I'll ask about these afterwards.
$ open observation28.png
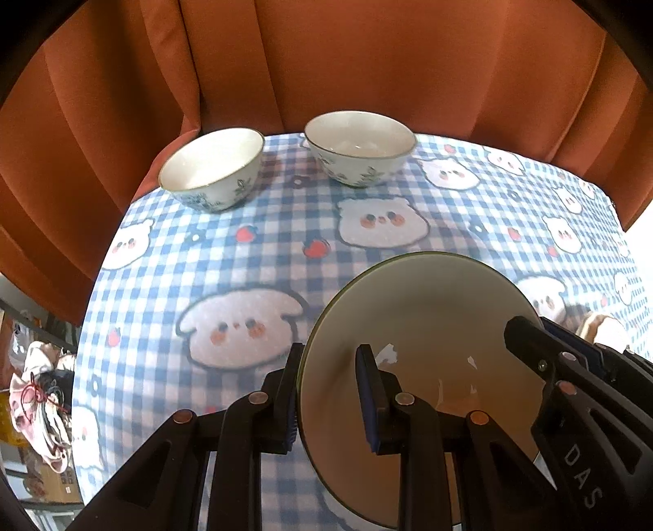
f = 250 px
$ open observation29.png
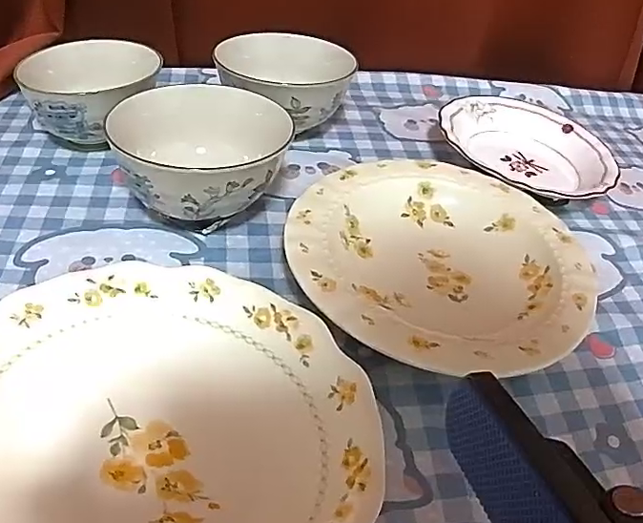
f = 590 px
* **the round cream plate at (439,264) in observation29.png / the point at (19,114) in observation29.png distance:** 16.0 inches.
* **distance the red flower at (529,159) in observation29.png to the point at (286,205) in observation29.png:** 9.9 inches.
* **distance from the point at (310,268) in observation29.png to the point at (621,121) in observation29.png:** 21.1 inches.
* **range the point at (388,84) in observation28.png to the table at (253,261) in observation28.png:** 13.0 inches.
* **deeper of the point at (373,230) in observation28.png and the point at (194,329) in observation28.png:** The point at (373,230) in observation28.png.
